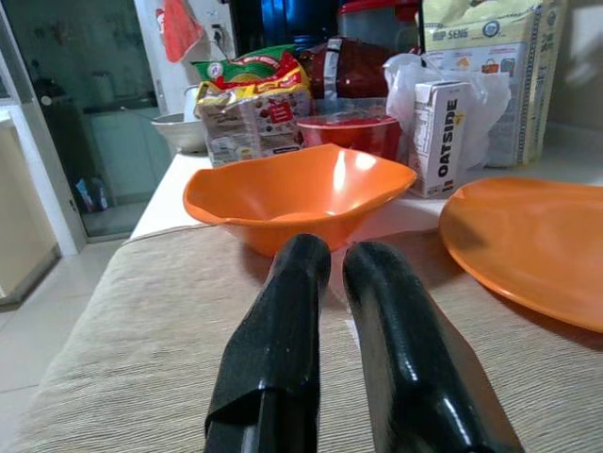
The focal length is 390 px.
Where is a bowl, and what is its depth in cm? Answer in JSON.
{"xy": [293, 194], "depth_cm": 40.3}
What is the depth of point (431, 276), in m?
0.276
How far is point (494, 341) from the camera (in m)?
0.212
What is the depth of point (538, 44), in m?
0.417
